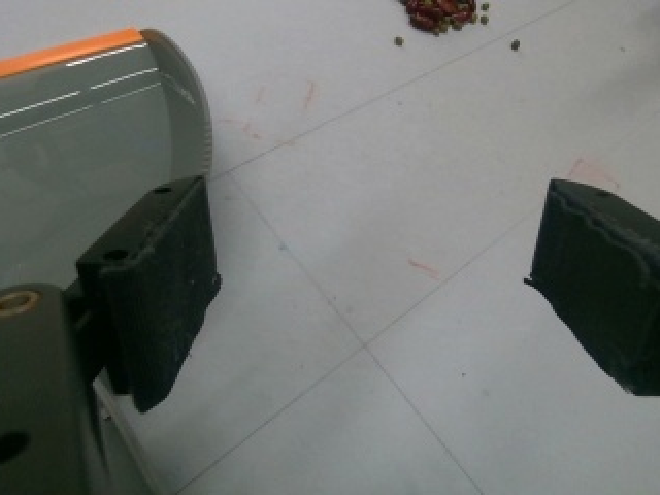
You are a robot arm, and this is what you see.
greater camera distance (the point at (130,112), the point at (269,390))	The point at (130,112).
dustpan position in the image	(36,163)
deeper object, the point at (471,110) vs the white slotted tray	Not in frame.
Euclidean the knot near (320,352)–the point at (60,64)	Can't see any knot.
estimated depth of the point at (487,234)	19.3 centimetres.
